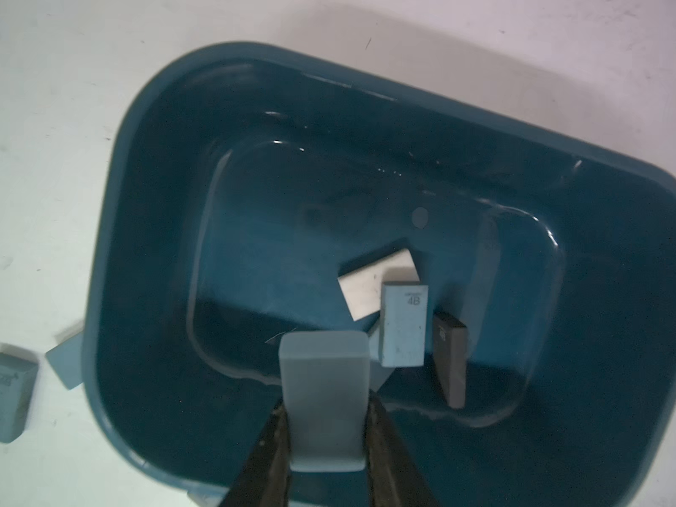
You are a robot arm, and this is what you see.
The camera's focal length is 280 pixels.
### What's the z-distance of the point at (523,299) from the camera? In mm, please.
183 mm.

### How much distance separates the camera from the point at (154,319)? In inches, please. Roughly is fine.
5 in.

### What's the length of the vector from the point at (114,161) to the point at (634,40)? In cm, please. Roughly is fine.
28 cm.

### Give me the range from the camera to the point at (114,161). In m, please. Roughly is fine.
0.10 m.

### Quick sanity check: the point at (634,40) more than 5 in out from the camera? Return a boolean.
True

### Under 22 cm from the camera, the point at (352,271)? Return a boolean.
True

